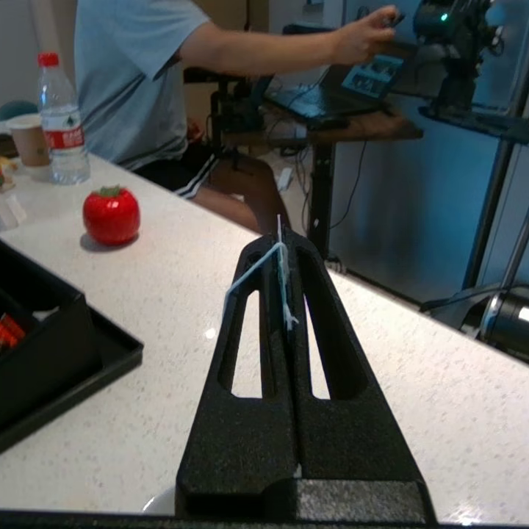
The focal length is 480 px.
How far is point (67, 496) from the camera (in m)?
0.333
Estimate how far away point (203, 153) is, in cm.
151.1
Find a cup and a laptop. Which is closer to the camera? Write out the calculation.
Cup: pixel (23, 126), depth ≈ 85.5 cm
Laptop: pixel (350, 92), depth ≈ 144.4 cm
Comparison: 85.5 < 144.4
Closer: cup
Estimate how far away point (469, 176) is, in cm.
146.6
